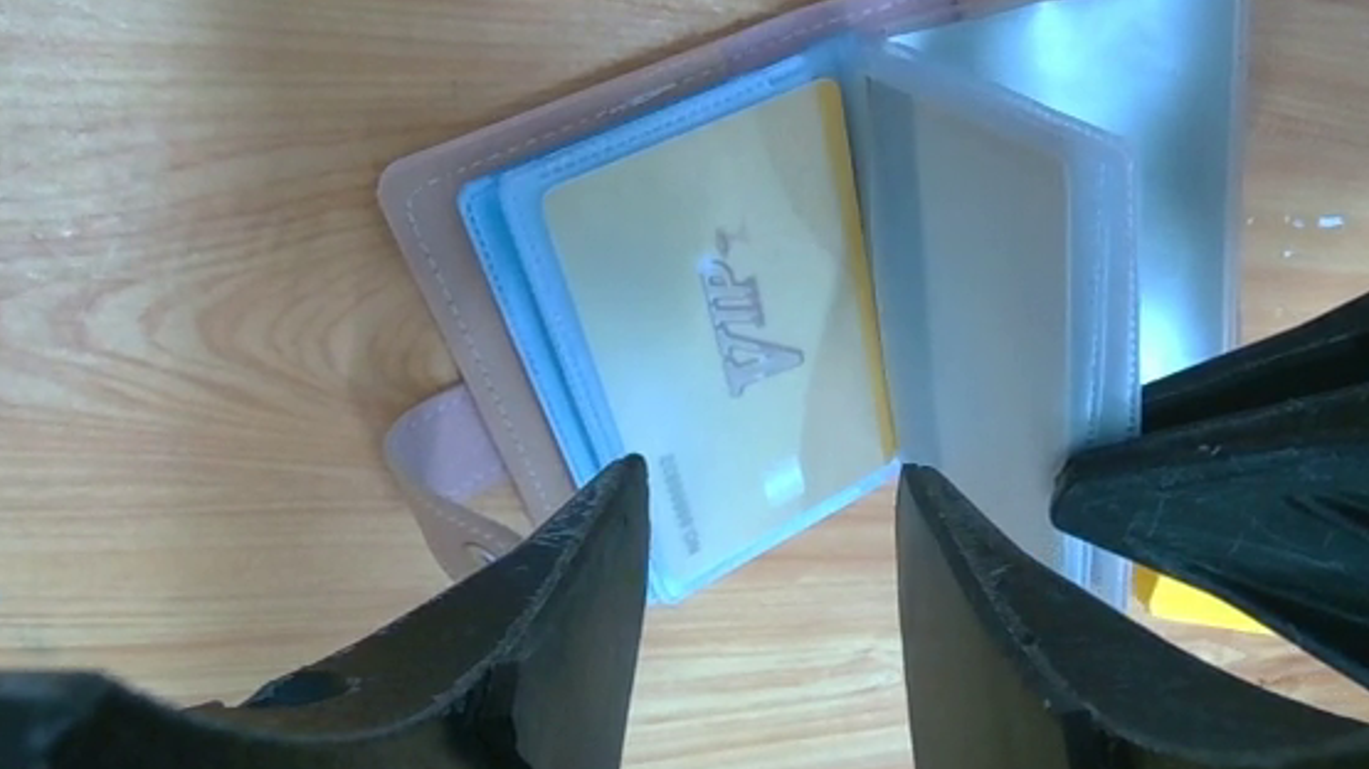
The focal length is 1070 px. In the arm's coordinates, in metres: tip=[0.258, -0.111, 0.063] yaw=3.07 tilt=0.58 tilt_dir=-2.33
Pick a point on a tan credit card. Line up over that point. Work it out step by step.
Tan credit card: pixel (706, 230)
Spot straight below the gripper: (669, 353)
Gap right in the picture ~ 0.007 m
Gap up in the picture ~ 0.022 m
Picture right, in the arm's axes = (cos(yaw), sin(yaw)) = (cos(3.07), sin(3.07)) = (-0.997, 0.072)
Picture up, in the arm's axes = (-sin(yaw), cos(yaw)) = (-0.072, -0.997)
Move = gap right * picture right + gap up * picture up = 0.007 * (-0.997, 0.072) + 0.022 * (-0.072, -0.997) = (-0.009, -0.021) m
Goal = tip + move = (0.258, -0.111) + (-0.009, -0.021) = (0.249, -0.132) m
Distance to move = sqrt((-0.009)**2 + (-0.021)**2) = 0.023 m
Lined up to begin with (within 0.02 m)? 0.023 >= 0.02, so no
